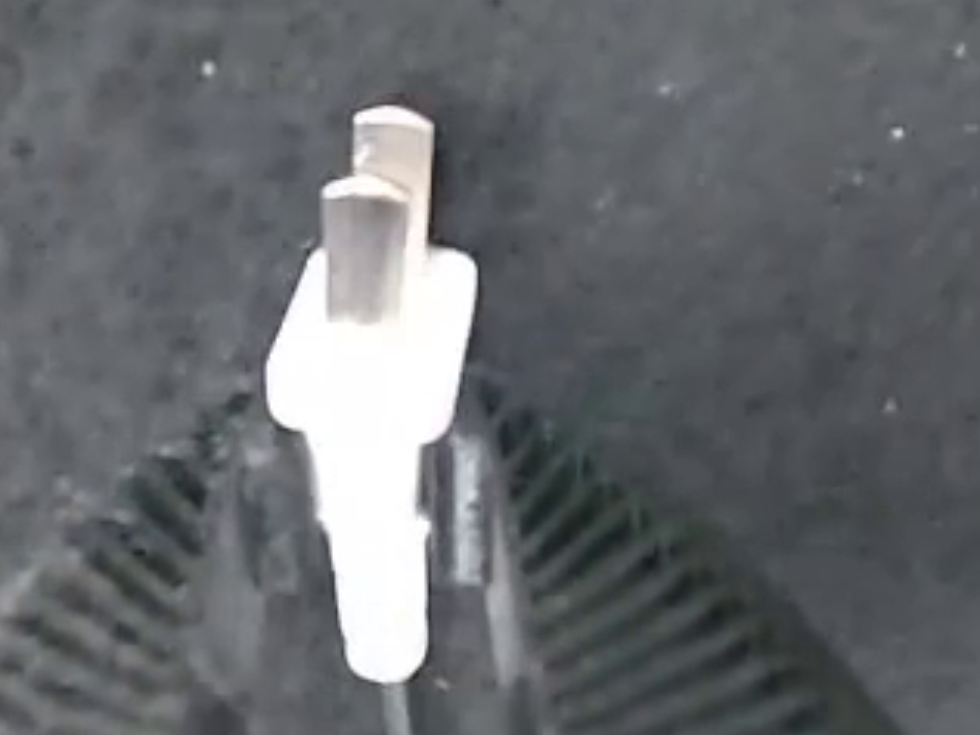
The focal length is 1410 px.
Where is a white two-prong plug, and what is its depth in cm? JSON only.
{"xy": [367, 358], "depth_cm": 11.2}
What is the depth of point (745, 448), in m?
0.124
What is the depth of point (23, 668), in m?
0.089
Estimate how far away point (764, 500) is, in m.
0.126
